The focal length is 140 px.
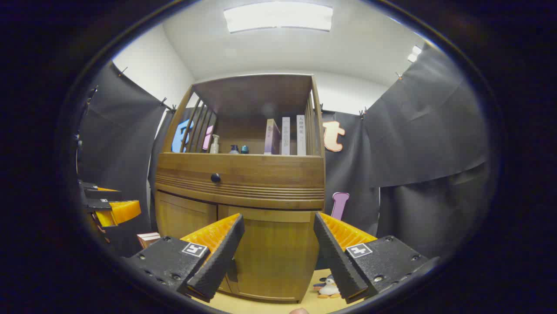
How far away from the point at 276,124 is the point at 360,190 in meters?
0.804

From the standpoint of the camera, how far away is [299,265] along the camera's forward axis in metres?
0.279

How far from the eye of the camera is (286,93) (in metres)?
0.612

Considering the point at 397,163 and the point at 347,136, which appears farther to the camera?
the point at 347,136

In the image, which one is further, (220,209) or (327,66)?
(327,66)

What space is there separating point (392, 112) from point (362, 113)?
51.2cm

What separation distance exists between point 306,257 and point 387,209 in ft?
2.438

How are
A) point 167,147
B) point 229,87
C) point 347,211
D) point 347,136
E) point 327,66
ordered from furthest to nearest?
1. point 327,66
2. point 347,136
3. point 347,211
4. point 229,87
5. point 167,147

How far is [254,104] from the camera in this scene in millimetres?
703

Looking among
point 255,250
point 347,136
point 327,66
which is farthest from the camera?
point 327,66

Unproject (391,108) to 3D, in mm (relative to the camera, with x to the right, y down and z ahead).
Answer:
(767, -397, 663)

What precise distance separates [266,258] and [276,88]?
0.742 m

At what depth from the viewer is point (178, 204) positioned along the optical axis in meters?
0.322

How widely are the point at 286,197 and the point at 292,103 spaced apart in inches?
22.07

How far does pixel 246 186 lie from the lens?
33.3 cm

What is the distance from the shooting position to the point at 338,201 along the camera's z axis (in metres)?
0.884

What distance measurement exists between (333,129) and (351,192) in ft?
1.898

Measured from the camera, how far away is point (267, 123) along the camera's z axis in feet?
2.214

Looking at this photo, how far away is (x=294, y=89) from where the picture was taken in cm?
57.9

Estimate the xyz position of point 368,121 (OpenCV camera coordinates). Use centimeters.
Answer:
(78.6, -39.2, 101.7)

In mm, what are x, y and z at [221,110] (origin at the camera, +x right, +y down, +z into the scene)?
(-358, -343, 756)

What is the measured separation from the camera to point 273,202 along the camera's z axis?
1.052ft

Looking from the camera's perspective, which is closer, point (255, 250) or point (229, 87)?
point (255, 250)
